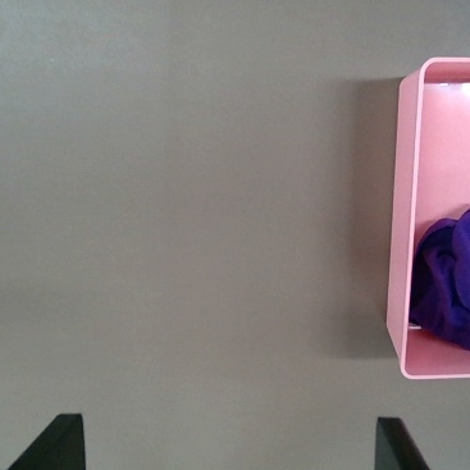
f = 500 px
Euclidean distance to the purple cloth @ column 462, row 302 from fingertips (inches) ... 16.7
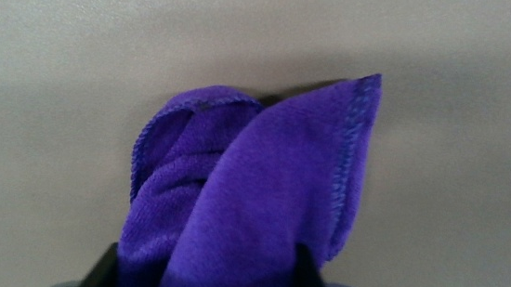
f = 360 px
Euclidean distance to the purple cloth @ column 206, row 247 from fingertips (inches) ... 2.2
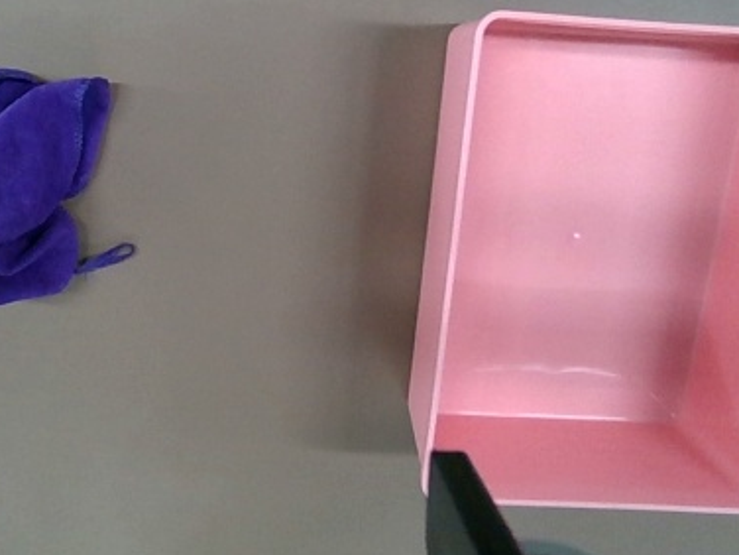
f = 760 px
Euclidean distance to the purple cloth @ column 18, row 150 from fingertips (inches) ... 14.8
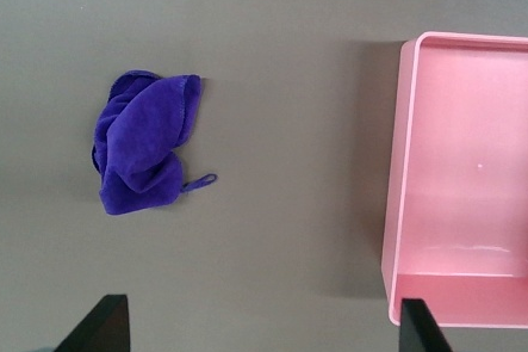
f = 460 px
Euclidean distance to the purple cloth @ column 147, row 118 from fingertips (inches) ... 15.2
